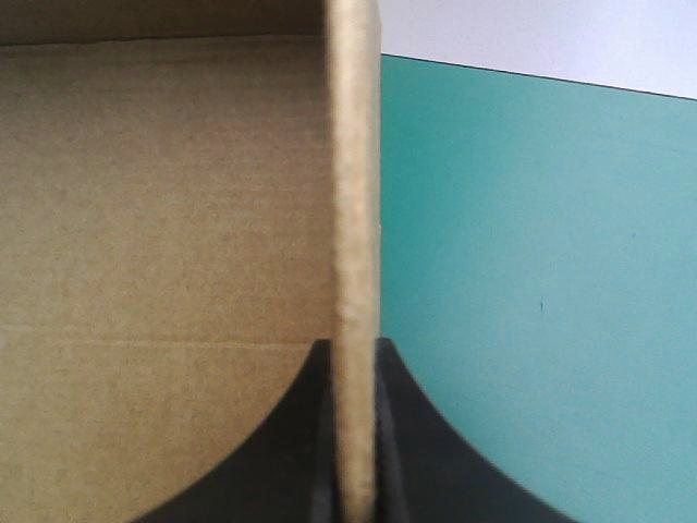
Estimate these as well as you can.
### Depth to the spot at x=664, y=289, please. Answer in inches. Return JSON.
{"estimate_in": 15.1}

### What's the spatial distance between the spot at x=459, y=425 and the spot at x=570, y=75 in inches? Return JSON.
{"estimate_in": 12.9}

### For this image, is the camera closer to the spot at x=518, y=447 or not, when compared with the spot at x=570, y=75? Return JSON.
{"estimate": true}

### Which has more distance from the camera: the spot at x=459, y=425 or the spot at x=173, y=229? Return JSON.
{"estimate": "spot at x=459, y=425"}

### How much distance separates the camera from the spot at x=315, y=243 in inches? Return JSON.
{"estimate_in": 6.6}

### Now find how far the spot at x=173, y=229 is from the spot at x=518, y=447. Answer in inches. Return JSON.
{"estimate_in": 11.5}

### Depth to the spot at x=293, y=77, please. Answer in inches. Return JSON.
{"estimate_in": 6.5}

